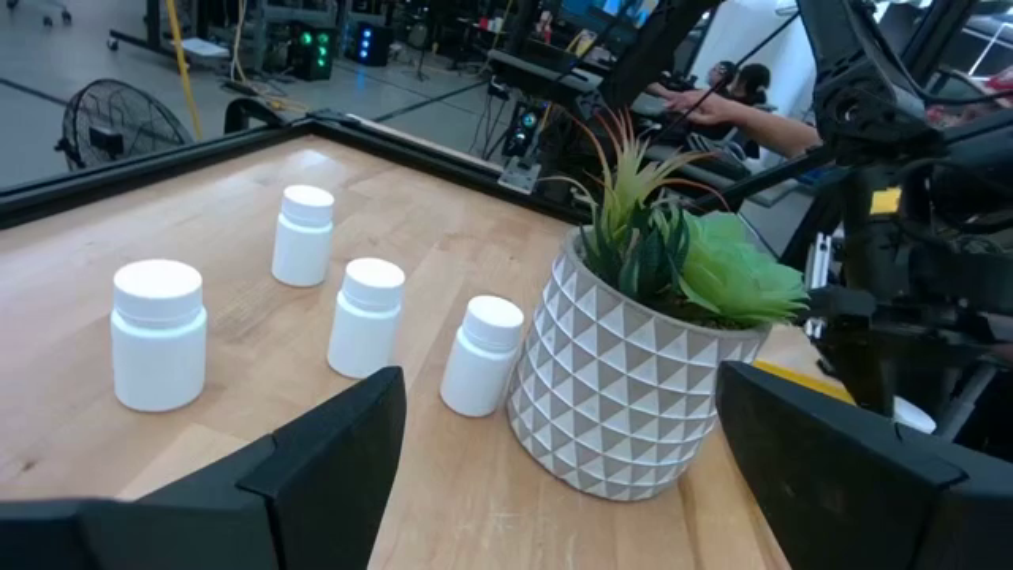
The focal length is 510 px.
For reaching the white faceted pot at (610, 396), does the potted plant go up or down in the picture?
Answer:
down
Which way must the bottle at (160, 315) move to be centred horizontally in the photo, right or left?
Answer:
right
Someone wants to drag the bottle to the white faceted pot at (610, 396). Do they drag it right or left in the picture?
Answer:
right
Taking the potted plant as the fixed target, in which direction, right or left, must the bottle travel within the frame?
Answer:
right
